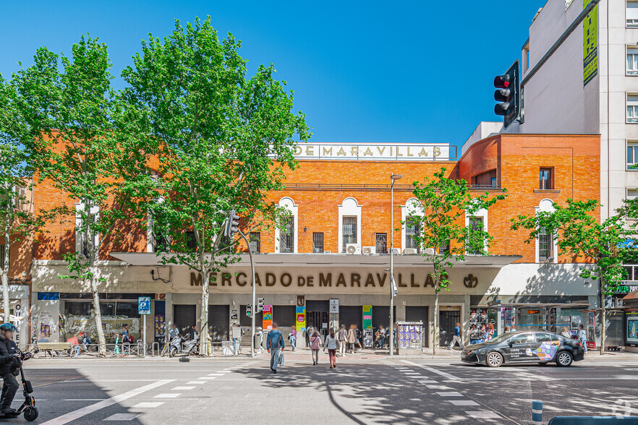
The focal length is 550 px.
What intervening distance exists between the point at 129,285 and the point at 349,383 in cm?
2138

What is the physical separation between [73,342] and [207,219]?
971cm

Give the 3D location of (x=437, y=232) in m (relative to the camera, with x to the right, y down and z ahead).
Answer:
(6.37, 1.06, 29.22)

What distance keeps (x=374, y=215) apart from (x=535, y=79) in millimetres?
22407

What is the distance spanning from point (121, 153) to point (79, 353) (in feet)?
35.5

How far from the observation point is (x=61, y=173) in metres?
27.4

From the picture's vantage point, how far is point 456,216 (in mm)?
30734

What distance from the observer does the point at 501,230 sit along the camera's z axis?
3388cm

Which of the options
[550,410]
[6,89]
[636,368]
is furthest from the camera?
[6,89]

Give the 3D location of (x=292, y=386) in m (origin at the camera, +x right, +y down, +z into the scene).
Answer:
(-0.72, 4.77, 14.95)

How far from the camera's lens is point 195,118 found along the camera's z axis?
27.3 meters

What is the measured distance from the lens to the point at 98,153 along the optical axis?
2705cm

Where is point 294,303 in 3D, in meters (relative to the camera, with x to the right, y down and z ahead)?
(-1.50, 5.67, 33.81)

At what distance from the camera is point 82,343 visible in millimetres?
29312

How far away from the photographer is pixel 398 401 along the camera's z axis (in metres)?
12.4

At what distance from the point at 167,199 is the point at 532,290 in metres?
22.1

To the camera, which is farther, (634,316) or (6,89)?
(634,316)

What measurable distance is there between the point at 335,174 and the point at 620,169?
18202 millimetres

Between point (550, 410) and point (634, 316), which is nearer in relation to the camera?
point (550, 410)

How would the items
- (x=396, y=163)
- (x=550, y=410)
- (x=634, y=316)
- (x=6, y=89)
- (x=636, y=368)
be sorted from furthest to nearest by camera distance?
1. (x=396, y=163)
2. (x=634, y=316)
3. (x=6, y=89)
4. (x=636, y=368)
5. (x=550, y=410)

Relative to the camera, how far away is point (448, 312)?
112ft

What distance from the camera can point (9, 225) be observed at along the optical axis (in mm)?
29672

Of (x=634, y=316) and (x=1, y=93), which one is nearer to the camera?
(x=1, y=93)
